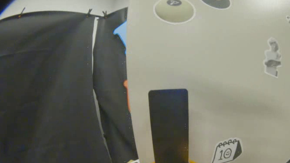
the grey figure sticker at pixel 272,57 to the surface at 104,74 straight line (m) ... 1.023
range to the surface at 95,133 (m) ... 0.934
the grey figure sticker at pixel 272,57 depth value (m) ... 0.146
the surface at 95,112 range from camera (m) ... 0.985
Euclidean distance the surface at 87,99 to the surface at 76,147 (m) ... 0.409
